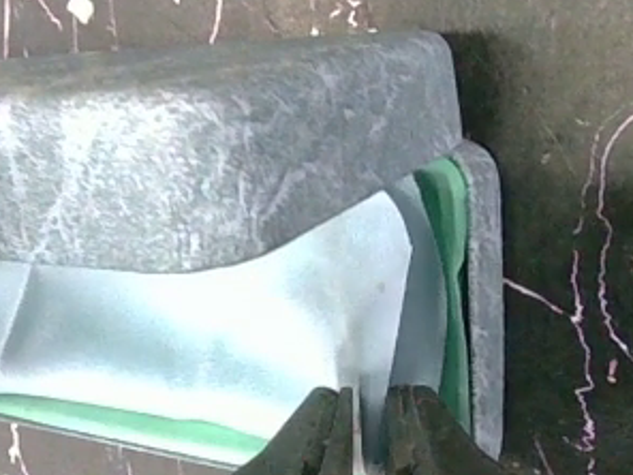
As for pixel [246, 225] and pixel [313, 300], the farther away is pixel [313, 300].
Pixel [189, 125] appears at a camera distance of 79 mm.
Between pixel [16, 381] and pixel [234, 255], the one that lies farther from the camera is pixel [16, 381].
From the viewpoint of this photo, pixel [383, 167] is 109 mm away.
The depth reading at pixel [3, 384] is 204 mm.
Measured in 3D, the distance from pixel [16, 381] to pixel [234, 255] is 138 mm.
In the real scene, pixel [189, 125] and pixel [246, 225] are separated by 11 mm, point to point.
